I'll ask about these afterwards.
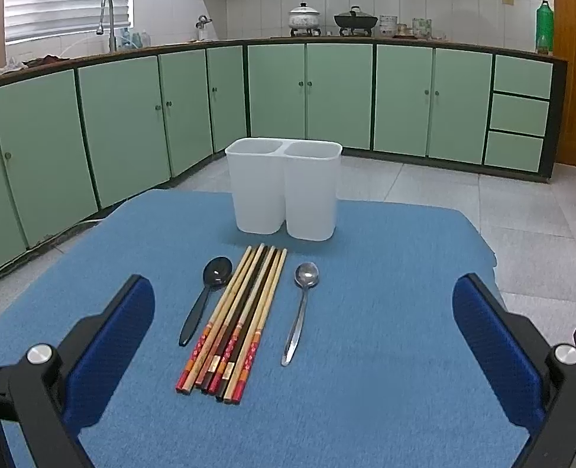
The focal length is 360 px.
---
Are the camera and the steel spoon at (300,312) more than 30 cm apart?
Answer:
Yep
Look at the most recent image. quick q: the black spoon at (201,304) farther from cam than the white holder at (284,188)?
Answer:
Nope
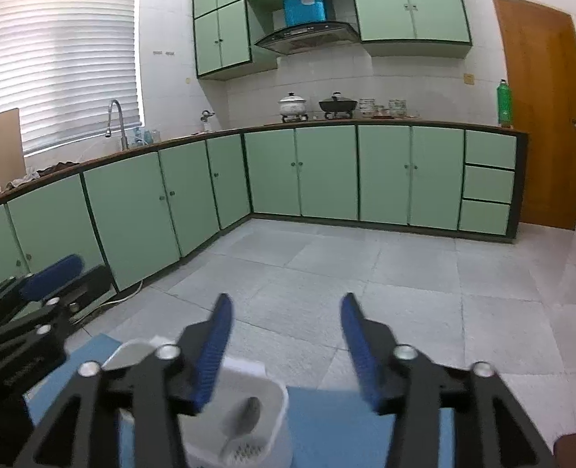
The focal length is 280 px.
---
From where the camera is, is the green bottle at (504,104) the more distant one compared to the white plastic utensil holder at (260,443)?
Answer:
Yep
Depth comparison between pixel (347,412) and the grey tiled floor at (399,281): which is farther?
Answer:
The grey tiled floor at (399,281)
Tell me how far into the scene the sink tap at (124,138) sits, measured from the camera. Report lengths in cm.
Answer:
Around 155 cm
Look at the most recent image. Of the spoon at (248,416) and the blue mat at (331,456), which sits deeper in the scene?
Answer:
The blue mat
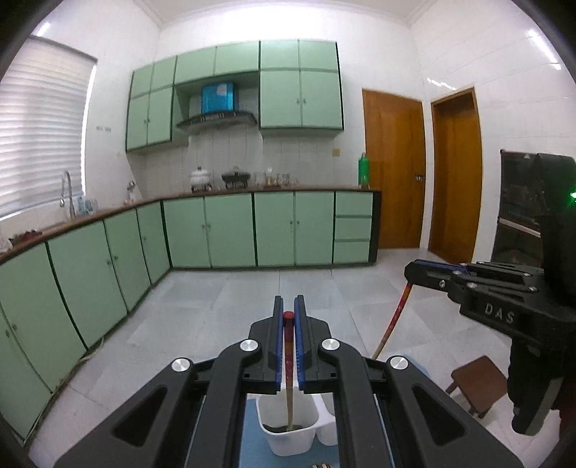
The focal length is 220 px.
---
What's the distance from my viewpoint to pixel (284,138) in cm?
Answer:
Around 221 cm
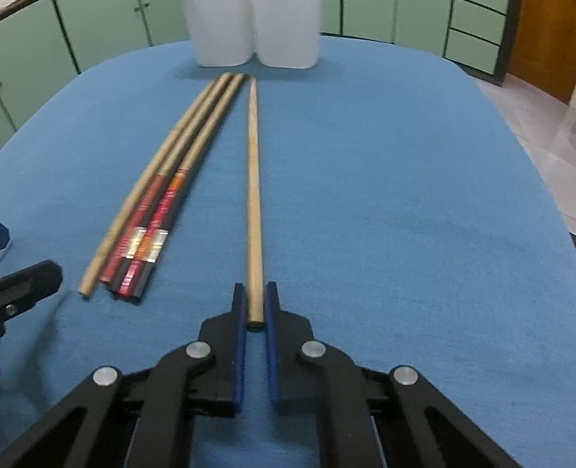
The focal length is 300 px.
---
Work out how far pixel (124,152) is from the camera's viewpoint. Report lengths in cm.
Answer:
Around 20 cm
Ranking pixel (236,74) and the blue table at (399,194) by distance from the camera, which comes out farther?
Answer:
Pixel (236,74)
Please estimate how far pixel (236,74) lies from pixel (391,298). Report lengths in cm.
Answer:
Around 25 cm
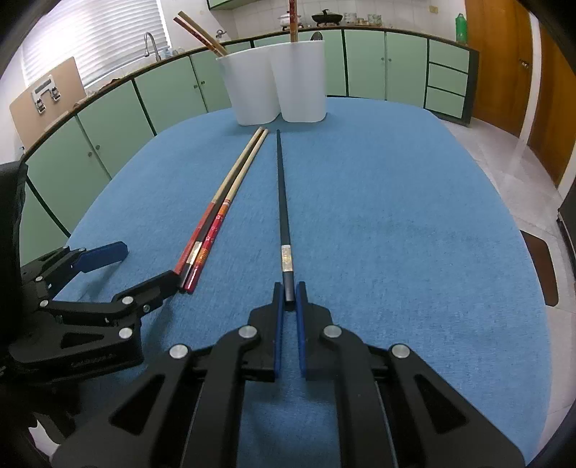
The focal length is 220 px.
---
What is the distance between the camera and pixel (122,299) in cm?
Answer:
Around 9 cm
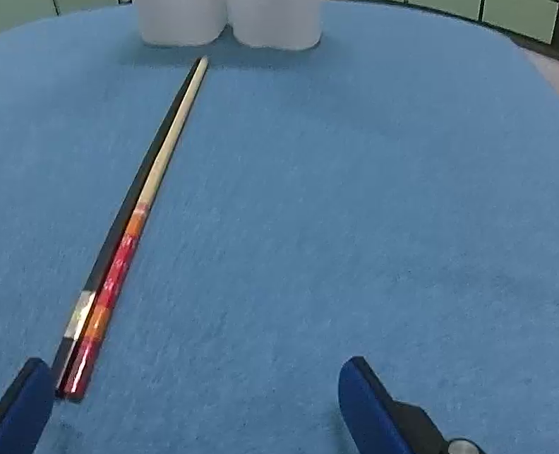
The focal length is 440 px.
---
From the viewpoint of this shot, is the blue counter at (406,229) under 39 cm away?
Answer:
Yep
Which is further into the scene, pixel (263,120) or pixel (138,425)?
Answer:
Pixel (263,120)
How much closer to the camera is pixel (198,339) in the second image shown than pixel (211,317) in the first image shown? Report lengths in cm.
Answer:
29 cm
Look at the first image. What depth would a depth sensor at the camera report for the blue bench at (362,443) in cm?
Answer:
Around 24 cm
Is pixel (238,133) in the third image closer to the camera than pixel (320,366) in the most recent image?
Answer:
Nope
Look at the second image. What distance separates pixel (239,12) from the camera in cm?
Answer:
Around 173 cm
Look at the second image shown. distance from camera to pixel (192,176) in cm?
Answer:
Around 168 cm
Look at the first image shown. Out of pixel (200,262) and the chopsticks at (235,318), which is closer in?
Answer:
The chopsticks at (235,318)
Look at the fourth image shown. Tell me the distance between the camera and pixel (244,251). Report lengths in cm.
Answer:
Around 15 cm
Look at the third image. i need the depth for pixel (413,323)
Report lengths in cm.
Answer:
Around 123 cm
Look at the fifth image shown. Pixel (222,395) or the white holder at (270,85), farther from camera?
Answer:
The white holder at (270,85)
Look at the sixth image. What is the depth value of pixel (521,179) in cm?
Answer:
Around 21 cm
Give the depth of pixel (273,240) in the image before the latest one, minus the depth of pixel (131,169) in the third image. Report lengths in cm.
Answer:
-178 cm
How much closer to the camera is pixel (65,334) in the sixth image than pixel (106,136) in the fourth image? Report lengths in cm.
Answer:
8 cm
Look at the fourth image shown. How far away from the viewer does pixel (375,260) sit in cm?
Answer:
Around 14 cm
